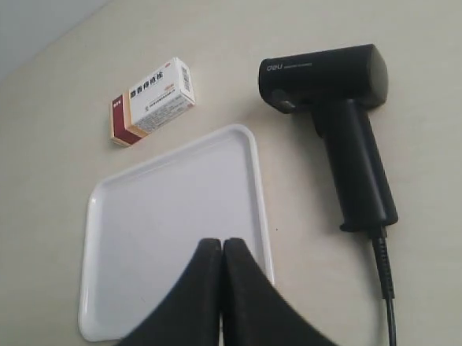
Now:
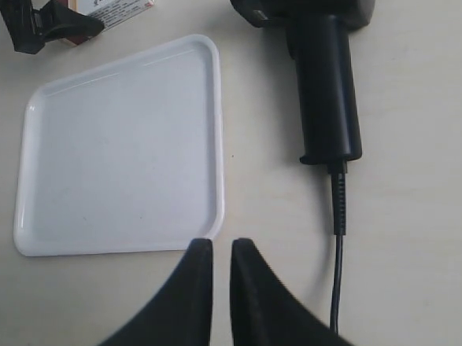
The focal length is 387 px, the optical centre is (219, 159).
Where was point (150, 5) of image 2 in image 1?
[192, 106]
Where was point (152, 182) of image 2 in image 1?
hidden
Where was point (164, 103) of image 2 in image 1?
[210, 186]
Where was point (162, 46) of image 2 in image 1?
[205, 137]
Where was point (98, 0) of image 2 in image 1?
[149, 106]
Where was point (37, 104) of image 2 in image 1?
[98, 197]
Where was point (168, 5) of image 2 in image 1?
[207, 102]
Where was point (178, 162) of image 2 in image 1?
hidden
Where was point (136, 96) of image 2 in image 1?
[184, 182]
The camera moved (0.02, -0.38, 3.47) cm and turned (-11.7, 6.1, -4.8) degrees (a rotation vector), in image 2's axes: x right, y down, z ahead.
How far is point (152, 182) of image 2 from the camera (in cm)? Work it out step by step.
In image 1: hidden, so can't triangulate
Estimated depth: about 35.9 cm
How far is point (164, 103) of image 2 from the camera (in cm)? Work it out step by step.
In image 1: (210, 186)
Lens distortion: small
Without the rotation = (210, 186) rotated by (11.7, -6.1, 4.8) degrees = (169, 104)
Disparity in x = 169 - 164 = 5 px, too small to triangulate
Estimated depth: about 37.1 cm
